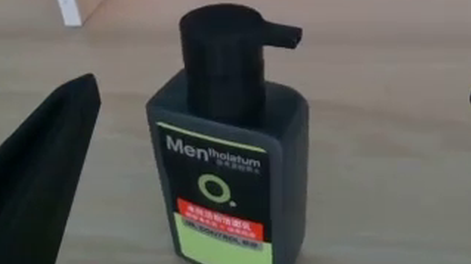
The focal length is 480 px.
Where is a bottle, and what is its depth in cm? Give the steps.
Location: (228, 117)
Edge pixels: (154, 146), (306, 146)
Apparent span = 306 - 154 = 152 px
Physical span ≈ 6.7 cm
Distance = focal length * physical span / apparent span = 480 * 6.7 / 152 = 21.2 cm
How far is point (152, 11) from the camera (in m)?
0.516
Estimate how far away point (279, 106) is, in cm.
20.2
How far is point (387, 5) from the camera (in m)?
0.504
